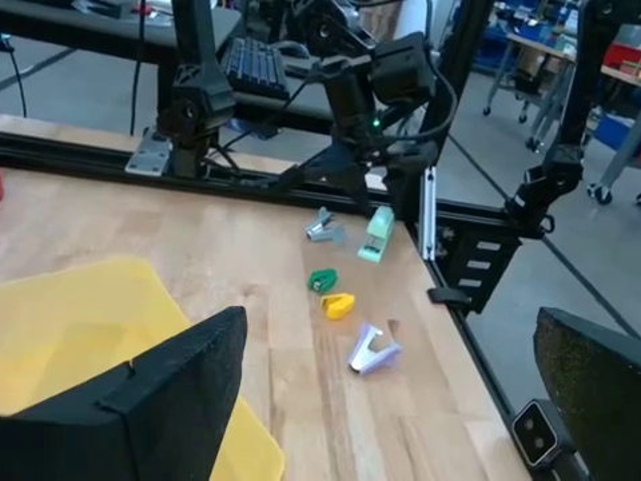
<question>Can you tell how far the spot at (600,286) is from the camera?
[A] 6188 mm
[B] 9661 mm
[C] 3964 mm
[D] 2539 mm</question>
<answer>[D]</answer>
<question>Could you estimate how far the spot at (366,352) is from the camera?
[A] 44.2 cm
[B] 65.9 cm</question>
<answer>[A]</answer>
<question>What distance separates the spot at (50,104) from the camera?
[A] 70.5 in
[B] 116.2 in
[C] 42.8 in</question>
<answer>[B]</answer>
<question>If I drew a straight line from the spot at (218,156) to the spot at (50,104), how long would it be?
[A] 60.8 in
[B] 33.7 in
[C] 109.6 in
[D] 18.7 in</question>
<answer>[C]</answer>
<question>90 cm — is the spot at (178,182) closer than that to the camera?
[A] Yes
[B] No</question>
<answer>[A]</answer>
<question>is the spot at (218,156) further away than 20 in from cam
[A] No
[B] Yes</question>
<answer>[B]</answer>
